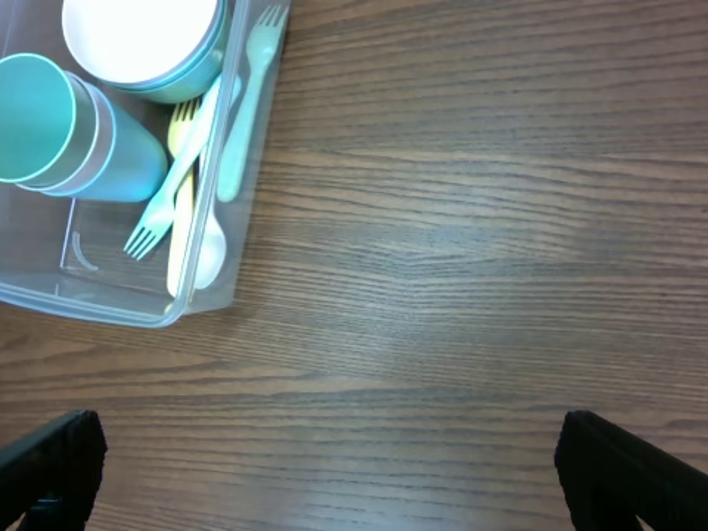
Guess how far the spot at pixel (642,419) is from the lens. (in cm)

30.9

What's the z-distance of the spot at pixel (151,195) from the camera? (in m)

0.374

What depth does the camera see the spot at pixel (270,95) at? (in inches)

14.2

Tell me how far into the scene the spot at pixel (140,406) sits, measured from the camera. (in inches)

14.3

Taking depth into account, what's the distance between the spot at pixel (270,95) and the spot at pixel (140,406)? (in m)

0.261

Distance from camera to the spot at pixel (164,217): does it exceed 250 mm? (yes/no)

yes

